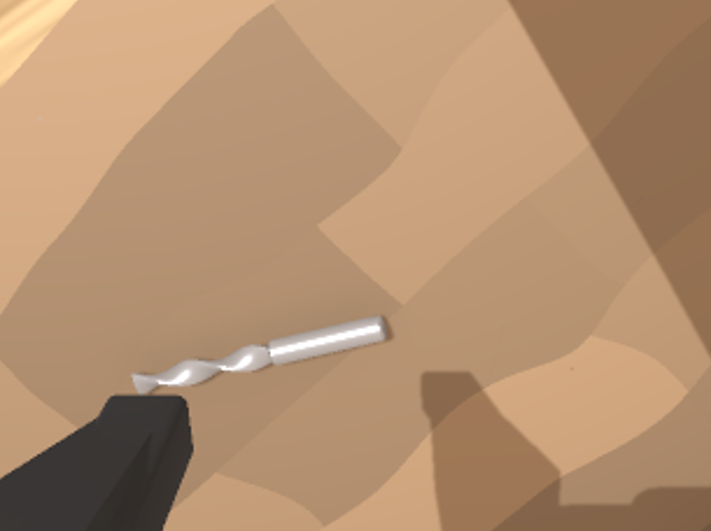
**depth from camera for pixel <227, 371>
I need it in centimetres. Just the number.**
27.0

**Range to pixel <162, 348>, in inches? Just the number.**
10.6

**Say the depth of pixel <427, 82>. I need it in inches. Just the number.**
9.1

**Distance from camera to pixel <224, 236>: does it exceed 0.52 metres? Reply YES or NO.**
NO.

